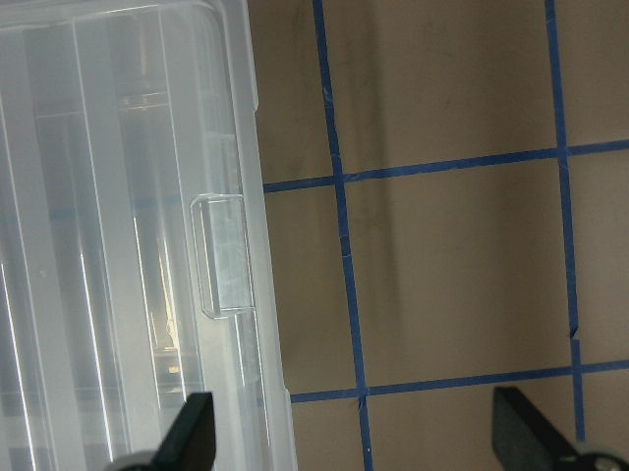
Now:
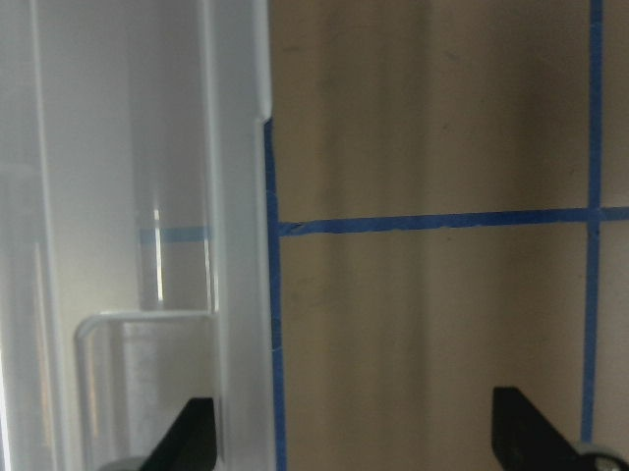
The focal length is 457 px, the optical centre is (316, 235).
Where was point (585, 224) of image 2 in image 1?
[555, 159]
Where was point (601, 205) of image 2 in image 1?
[567, 145]
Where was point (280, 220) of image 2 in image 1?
[343, 172]
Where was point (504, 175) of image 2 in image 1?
[493, 130]
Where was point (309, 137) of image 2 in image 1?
[358, 118]
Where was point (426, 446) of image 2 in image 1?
[452, 320]
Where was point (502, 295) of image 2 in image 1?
[499, 213]
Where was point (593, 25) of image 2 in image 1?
[549, 20]
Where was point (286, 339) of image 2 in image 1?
[353, 249]
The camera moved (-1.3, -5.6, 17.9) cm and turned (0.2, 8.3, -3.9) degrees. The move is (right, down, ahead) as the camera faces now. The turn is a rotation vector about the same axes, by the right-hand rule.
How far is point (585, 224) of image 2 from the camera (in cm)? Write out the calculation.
Same point in image 1: (555, 159)
Lens distortion: small
Without the rotation = (555, 159) rotated by (-0.2, -8.3, 3.9) degrees = (480, 179)
Shift in x = 480 - 585 = -105 px
Pixels from centre = 480 - 316 = 164 px
Depth = (focal length × move right - pixels from centre × move ahead) / shift = (457 × (-1.3) - 164 × 17.9) / (-105) = (-594.1 - 2935.6) / (-105) = -3529.7 / (-105) = 33.6 cm
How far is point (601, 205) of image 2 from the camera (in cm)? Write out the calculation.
Same point in image 1: (567, 145)
Lens distortion: small
Without the rotation = (567, 145) rotated by (-0.2, -8.3, 3.9) degrees = (492, 166)
Shift in x = 492 - 601 = -109 px
Pixels from centre = 492 - 316 = 176 px
Depth = (focal length × move right - pixels from centre × move ahead) / shift = (457 × (-1.3) - 176 × 17.9) / (-109) = (-594.1 - 3150.4) / (-109) = -3744.5 / (-109) = 34.4 cm
